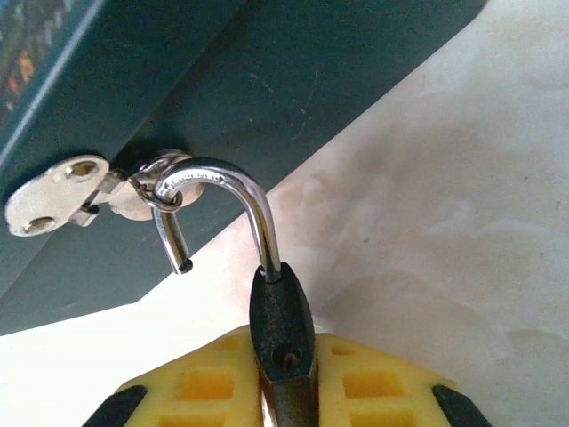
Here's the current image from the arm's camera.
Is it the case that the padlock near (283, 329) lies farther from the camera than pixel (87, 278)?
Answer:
No.
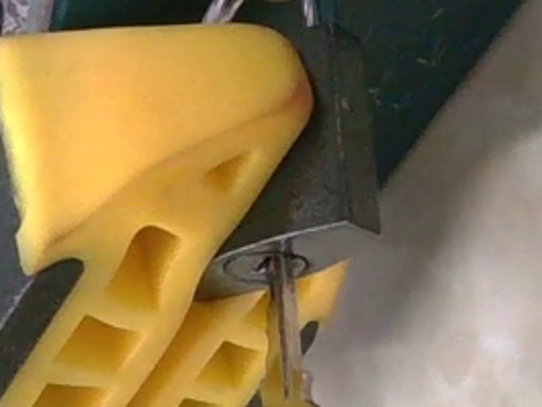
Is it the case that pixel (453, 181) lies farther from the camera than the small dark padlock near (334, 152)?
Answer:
Yes.
